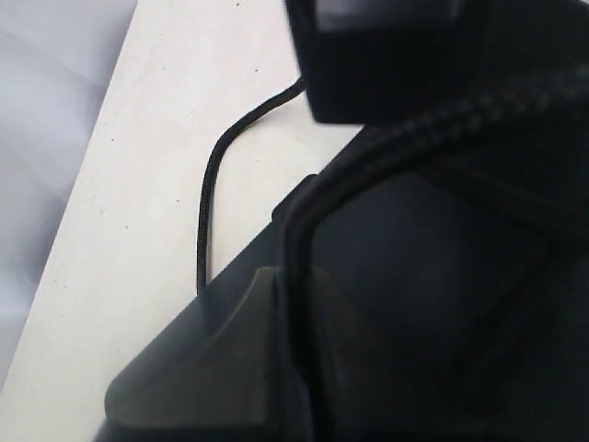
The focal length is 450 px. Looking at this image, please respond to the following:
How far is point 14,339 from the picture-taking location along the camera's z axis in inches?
14.16

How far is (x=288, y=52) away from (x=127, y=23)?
8.02 inches

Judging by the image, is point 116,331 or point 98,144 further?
point 98,144

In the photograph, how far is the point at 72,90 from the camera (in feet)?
1.279

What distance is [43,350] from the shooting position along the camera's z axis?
0.346 metres

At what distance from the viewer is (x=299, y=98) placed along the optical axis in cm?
29.5

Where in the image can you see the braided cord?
(433, 124)

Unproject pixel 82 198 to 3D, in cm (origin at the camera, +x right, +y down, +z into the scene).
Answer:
(-17.5, -0.2, 37.9)

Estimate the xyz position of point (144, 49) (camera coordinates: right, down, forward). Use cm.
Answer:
(-13.0, -13.3, 40.1)

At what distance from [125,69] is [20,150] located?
0.366 ft

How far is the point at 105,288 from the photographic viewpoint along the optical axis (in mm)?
333

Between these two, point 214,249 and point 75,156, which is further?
point 75,156

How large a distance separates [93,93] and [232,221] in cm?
21.1

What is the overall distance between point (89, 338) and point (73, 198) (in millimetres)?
124

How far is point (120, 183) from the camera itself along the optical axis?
361mm

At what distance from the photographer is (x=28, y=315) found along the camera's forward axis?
1.209 ft

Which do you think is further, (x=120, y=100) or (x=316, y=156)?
(x=120, y=100)

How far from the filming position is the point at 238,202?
0.964 ft
